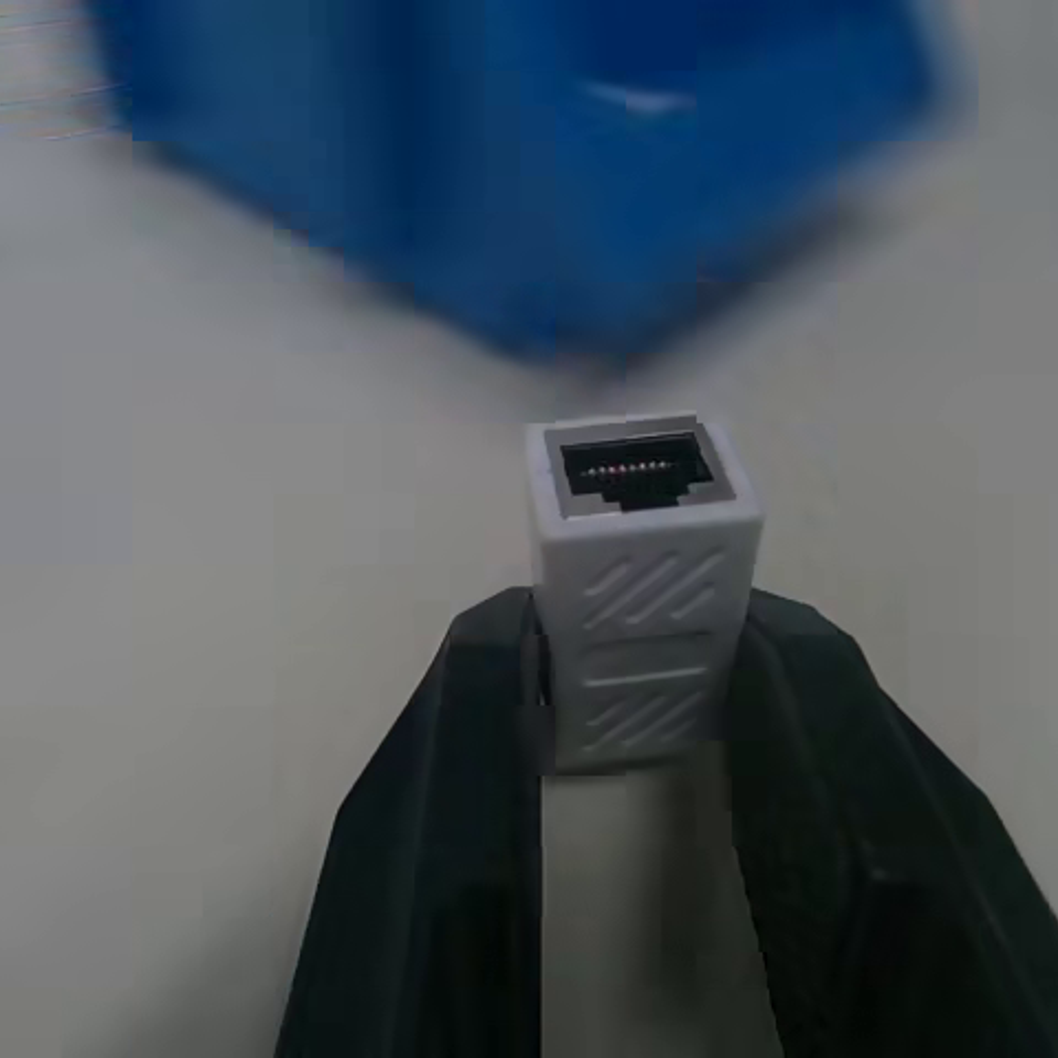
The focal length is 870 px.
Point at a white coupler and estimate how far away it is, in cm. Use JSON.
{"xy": [642, 552], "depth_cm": 7.8}
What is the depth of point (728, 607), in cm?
8.3
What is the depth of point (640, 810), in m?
0.097
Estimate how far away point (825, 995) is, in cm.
6.3
